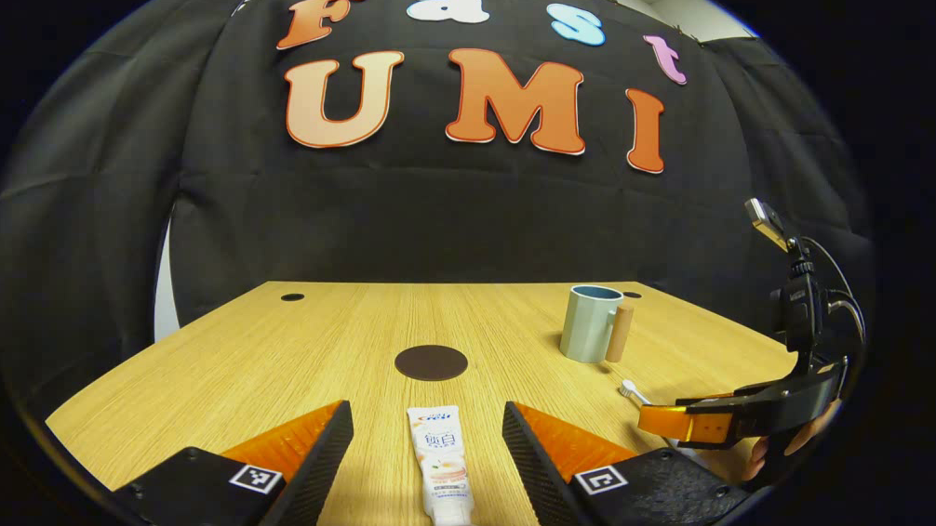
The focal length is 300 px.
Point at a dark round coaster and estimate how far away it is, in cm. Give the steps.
Pixel: (430, 362)
Edge pixels: (394, 363), (468, 363)
Apparent size = 468 - 394 = 74 px
Actual size ≈ 10.1 cm
Distance from the camera = focal length * actual size / apparent size = 300 * 10.1 / 74 = 40.9 cm
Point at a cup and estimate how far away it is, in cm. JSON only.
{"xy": [591, 322], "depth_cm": 36.6}
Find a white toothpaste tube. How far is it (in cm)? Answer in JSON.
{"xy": [441, 469], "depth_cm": 19.3}
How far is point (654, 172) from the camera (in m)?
0.697
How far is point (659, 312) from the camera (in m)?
0.541
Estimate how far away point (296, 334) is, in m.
0.458
